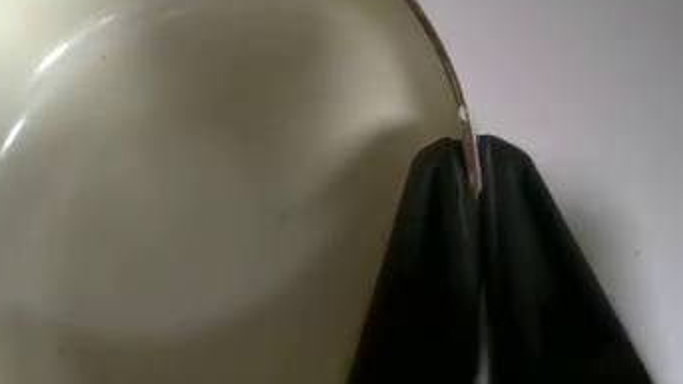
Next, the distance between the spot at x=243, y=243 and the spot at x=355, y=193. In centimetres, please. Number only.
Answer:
3.1
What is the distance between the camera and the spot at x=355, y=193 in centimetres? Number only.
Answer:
15.9
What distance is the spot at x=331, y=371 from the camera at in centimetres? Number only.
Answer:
15.5
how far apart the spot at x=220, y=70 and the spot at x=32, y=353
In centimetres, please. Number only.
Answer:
8.2
